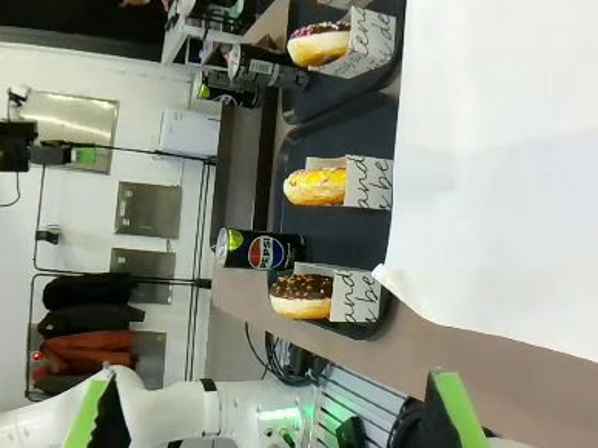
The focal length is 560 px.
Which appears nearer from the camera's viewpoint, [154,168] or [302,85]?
[302,85]

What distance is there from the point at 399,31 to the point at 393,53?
0.024 metres

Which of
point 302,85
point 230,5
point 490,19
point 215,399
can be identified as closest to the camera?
point 490,19

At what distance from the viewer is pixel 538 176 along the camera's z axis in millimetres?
360

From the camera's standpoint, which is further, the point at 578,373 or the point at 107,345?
the point at 107,345

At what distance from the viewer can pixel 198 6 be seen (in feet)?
7.585

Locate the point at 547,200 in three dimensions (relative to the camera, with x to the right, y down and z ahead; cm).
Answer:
(16.9, -1.6, 35.3)

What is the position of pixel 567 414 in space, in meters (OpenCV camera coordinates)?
(0.180, 0.125, 0.326)

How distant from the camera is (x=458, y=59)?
41.2 centimetres

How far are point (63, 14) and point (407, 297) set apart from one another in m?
3.483

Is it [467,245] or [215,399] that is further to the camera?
[215,399]

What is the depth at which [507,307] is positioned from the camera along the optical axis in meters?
0.363

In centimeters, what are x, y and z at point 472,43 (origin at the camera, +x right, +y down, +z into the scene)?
(13.4, -13.8, 40.1)

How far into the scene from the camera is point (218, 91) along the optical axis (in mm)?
951

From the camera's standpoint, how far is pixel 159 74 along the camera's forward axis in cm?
334.4

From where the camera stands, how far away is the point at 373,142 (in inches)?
23.94

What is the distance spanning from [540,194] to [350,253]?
11.72 inches

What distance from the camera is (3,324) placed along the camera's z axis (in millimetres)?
3023

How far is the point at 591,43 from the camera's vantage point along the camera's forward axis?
31.5 cm

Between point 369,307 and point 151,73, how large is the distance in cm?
312.6

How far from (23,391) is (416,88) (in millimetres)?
3367

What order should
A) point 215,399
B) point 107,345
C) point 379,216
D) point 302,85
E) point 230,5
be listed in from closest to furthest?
point 379,216 < point 302,85 < point 215,399 < point 230,5 < point 107,345

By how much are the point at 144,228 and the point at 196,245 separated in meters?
0.342
